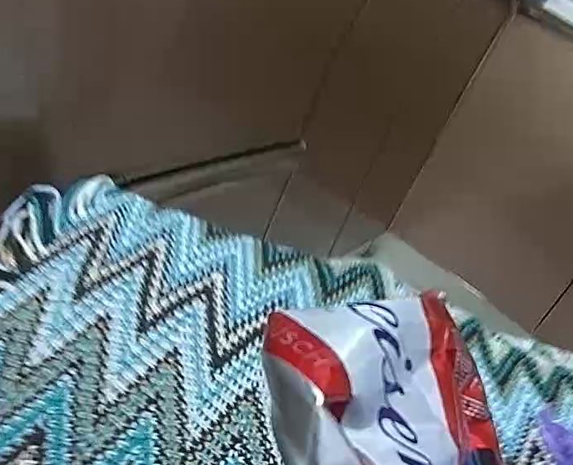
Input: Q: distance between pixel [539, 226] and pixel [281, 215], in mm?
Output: About 646 mm.
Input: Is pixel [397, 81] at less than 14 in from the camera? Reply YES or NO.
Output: NO.
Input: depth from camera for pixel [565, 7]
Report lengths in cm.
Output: About 89.7 cm.
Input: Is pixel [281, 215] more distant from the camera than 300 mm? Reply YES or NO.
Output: YES.
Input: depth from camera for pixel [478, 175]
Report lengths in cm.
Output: About 110.5 cm.
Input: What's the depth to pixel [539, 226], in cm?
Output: About 104.7 cm.
